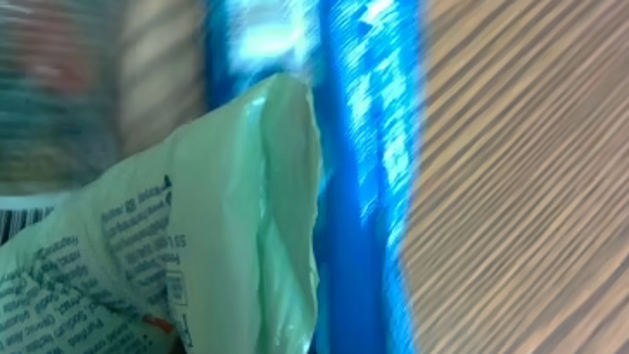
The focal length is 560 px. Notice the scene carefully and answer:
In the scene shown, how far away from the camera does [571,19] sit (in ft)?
0.602

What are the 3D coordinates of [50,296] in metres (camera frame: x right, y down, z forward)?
(-0.049, 0.022, 0.099)

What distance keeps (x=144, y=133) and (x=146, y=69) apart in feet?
0.051

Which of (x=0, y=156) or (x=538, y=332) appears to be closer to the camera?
(x=0, y=156)

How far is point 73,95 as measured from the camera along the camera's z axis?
0.123 metres

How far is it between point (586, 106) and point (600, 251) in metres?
0.046

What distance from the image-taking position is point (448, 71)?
0.545ft

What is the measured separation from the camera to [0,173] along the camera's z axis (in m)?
0.117

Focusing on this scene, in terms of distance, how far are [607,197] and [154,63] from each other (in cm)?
14.7

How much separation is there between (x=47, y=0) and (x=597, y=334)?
18.7 cm

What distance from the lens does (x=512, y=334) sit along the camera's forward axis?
0.177m

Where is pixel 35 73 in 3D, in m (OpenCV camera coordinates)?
(-0.063, -0.024, 0.119)

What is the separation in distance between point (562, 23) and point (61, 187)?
6.10 inches

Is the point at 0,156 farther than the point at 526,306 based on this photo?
No

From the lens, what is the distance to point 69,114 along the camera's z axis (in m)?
0.123

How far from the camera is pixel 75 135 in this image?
12.3 centimetres

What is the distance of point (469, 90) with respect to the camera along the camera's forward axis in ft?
0.554

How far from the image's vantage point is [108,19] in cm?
12.7

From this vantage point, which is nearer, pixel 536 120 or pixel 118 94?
pixel 118 94

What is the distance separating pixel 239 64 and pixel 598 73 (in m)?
0.120

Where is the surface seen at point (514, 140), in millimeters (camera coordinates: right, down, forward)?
(59, -11, 176)
